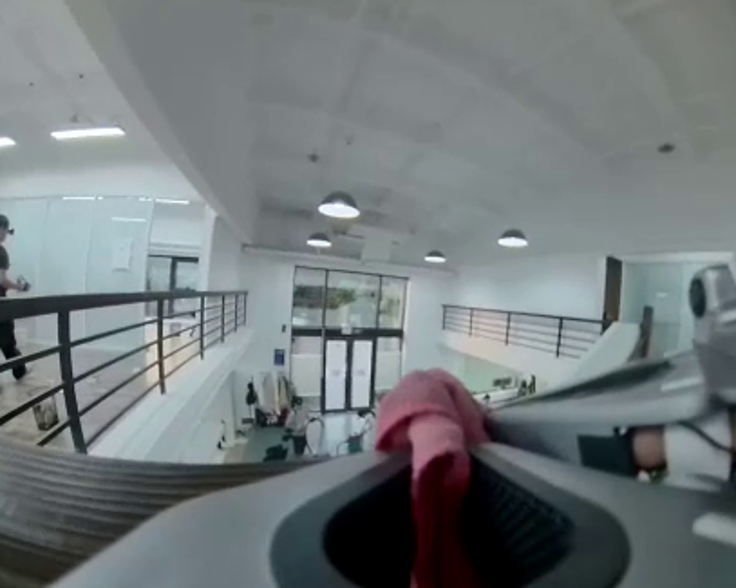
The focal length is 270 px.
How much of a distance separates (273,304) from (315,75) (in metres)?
5.531

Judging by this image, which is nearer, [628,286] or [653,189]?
[653,189]

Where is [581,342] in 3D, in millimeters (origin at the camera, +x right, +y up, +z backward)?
(3933, -903, -4011)

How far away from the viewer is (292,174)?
17.360 feet

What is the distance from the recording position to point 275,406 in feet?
22.893

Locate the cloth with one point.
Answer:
(434, 474)

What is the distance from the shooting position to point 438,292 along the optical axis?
8.718 metres

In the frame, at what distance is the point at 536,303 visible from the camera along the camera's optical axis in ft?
17.046

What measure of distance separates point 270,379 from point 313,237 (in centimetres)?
381.8

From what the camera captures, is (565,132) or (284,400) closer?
(565,132)

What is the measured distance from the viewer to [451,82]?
264.8 centimetres

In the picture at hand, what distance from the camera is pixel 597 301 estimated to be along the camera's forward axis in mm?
3854

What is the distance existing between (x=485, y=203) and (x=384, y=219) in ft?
8.585

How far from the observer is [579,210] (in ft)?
12.935

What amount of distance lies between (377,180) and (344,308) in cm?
399.5

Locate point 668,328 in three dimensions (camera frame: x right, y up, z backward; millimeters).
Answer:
(5710, -611, -3235)

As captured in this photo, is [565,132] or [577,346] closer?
[565,132]

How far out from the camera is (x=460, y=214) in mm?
6121
